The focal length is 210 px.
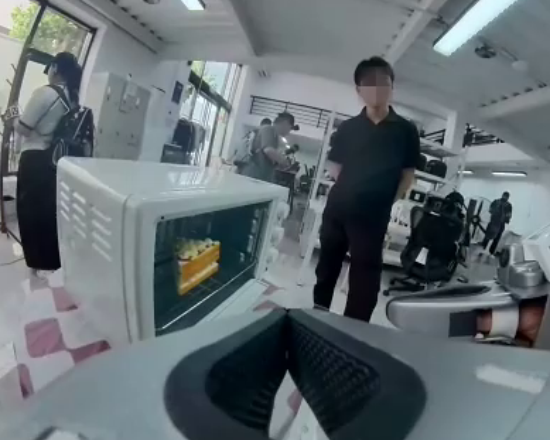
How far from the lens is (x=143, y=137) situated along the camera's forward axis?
9.523 ft

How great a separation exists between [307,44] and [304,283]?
307.0 cm

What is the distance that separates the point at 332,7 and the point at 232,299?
273.1cm

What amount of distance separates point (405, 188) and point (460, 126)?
10.057 ft

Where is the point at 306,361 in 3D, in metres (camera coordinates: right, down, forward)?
(0.014, 0.065, 0.089)

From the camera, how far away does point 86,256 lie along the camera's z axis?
22.4 centimetres

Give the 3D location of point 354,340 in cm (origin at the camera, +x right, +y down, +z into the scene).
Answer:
(3.0, 4.6, 7.3)

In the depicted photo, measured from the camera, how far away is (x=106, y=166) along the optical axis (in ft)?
0.865

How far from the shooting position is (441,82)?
2.262 metres

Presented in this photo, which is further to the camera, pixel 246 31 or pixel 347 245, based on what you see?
pixel 246 31

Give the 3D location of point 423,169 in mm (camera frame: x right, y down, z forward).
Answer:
(1989, -659, 2456)

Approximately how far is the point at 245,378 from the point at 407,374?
0.058 metres

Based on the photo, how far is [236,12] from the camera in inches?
69.12

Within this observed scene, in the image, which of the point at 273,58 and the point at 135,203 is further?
the point at 273,58

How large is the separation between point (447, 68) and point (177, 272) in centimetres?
351.2

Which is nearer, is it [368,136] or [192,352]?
[192,352]

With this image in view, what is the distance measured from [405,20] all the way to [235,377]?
2.820 meters

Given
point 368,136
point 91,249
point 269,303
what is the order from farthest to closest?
point 368,136 > point 269,303 > point 91,249

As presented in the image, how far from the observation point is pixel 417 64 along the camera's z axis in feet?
6.856

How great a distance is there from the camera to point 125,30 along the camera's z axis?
6.642 feet

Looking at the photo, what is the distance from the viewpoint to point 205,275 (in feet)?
1.226

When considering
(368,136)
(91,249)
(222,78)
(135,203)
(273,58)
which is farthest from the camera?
(222,78)

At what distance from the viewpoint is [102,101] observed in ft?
6.529
